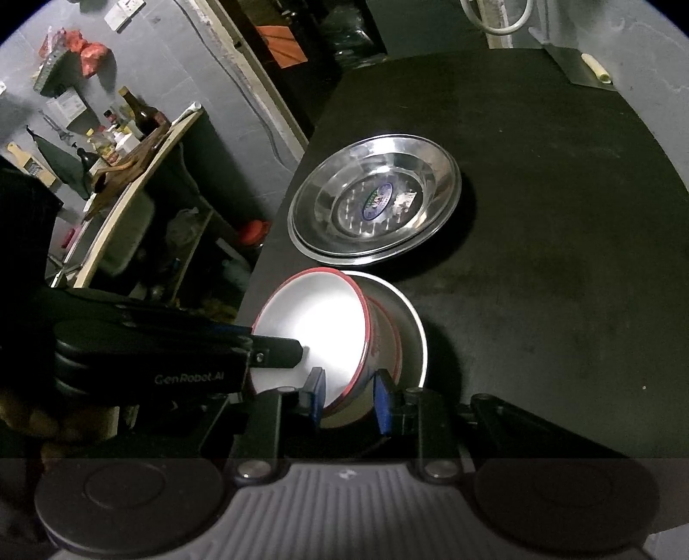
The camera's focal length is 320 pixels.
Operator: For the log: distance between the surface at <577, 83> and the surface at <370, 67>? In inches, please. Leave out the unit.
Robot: 16.2
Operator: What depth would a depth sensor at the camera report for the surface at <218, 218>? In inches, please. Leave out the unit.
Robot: 50.3
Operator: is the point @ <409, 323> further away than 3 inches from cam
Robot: Yes.
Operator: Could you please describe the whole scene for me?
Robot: A gripper with blue-tipped fingers is holding a white bowl with a red rim over a round metal dish on a dark tabletop. Behind it on the table are shiny metal plates or shallow dishes with a sticker in the middle. To the left, a cluttered counter holds bottles and a wooden board against a grey wall.
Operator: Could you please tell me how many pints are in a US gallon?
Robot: Eight pints.
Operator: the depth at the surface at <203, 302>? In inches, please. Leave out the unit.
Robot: 47.8
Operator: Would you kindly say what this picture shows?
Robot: It shows a gripper handling a red-rimmed white bowl on a dark table with shiny metal dishes, in what looks like a kitchen area.
